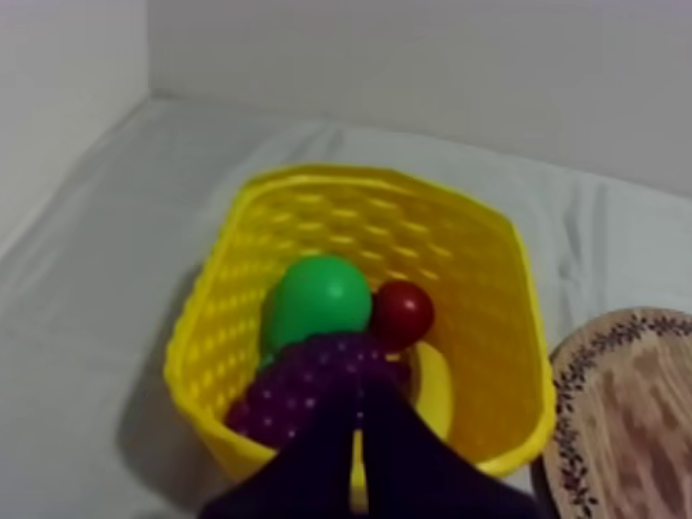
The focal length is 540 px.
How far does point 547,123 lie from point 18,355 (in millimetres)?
604

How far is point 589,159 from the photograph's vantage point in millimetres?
611

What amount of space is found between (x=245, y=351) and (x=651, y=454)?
29.7cm

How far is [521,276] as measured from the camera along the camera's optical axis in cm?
31.1

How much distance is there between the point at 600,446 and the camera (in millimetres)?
323

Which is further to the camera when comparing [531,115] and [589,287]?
[531,115]

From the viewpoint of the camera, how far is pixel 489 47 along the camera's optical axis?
56.2 centimetres

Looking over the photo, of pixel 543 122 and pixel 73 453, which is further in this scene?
pixel 543 122

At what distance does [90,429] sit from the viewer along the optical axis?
12.54 inches

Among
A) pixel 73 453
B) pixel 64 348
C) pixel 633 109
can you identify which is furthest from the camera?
pixel 633 109

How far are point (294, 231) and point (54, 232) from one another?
0.850 feet

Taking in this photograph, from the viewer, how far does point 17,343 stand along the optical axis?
365 mm

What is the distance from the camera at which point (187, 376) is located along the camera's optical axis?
0.249m

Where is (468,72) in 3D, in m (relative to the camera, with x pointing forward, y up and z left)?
(0.586, 0.218, -0.143)

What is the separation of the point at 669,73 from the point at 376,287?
17.51 inches

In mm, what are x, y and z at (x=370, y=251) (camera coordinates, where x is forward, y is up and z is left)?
(406, 6, -19)

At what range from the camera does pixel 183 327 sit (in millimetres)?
260

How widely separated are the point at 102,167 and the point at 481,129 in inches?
17.65

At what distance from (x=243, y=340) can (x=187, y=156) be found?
311mm

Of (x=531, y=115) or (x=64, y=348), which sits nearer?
(x=64, y=348)

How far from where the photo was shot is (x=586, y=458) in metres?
0.314

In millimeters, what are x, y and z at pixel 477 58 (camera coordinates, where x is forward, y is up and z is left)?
(573, 232, -151)

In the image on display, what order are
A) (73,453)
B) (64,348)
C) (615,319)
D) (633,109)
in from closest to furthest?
(73,453)
(64,348)
(615,319)
(633,109)
